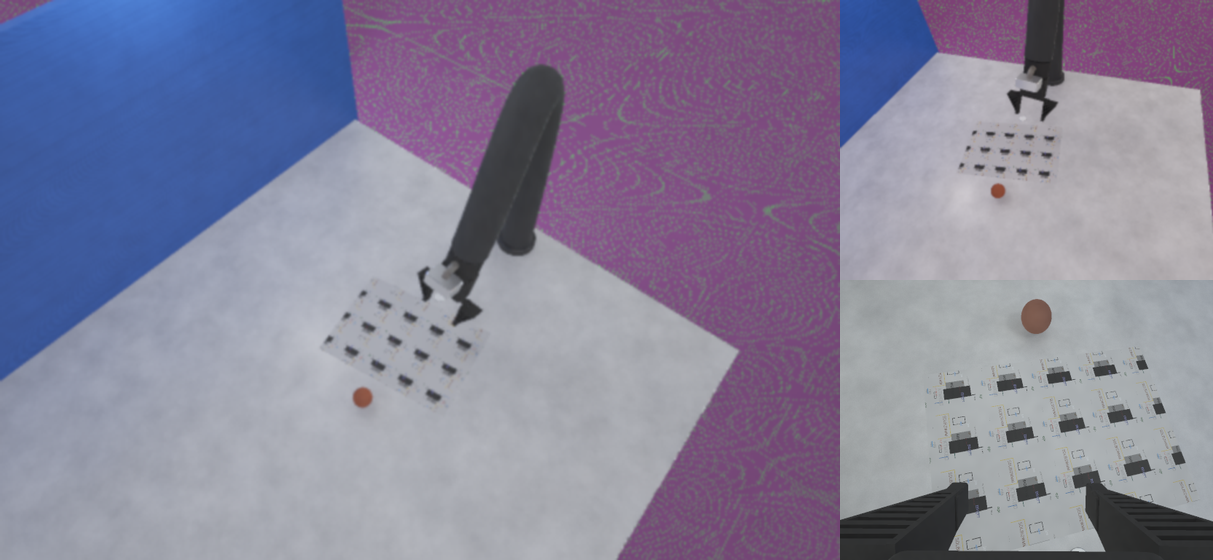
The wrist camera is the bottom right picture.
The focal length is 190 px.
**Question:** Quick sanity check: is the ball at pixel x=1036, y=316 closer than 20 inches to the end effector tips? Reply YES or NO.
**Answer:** YES.

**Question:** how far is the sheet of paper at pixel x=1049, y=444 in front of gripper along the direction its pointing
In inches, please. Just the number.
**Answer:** 4.6

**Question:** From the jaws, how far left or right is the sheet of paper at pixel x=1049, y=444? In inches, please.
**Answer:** 1.1 right

